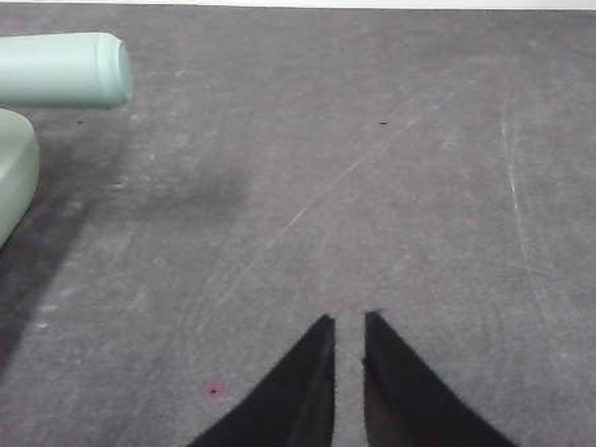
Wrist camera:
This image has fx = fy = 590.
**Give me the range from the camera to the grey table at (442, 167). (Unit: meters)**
0.401

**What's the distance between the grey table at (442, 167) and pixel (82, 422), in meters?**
0.267

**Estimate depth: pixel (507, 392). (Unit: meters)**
0.253

